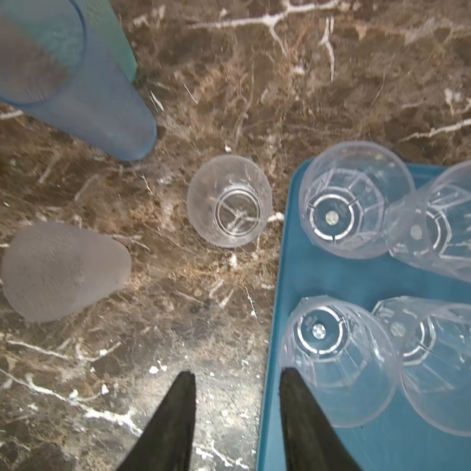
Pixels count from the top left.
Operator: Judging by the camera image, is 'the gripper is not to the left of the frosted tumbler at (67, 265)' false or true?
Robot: True
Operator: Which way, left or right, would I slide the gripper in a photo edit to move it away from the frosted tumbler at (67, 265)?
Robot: Right
